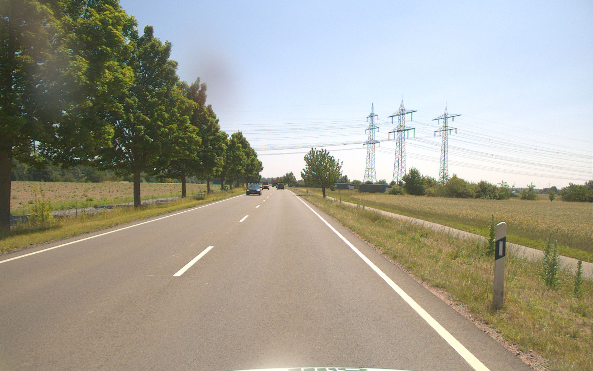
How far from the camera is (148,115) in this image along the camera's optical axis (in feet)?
109

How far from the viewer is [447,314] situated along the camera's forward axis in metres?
5.88

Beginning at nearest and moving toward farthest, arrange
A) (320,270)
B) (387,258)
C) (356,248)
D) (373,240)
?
(320,270)
(387,258)
(356,248)
(373,240)

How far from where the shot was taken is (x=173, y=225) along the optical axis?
18.1m

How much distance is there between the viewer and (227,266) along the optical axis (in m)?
9.29

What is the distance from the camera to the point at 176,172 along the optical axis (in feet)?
162

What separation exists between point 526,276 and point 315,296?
4727mm

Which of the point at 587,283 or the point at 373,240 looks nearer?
the point at 587,283

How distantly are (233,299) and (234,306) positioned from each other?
0.33m

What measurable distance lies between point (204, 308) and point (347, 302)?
1874mm

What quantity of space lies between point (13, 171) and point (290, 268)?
1237 centimetres

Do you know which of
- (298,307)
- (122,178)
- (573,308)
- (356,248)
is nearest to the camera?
(298,307)

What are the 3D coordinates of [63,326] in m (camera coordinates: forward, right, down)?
(5.42, -2.58, 1.49)

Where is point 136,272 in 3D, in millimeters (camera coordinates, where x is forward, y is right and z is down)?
(8593, -2836, 1476)

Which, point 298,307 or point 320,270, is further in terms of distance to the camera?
point 320,270

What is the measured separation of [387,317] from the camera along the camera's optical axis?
19.2ft

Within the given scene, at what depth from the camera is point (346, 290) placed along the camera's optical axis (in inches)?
289

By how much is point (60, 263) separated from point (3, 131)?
569 centimetres

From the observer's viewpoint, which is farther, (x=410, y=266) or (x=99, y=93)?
(x=99, y=93)

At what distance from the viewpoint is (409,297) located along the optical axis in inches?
272

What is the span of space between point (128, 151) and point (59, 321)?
26.6m

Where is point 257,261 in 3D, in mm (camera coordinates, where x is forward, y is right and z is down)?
(10017, -882, 1500)

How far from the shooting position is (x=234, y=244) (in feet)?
41.6
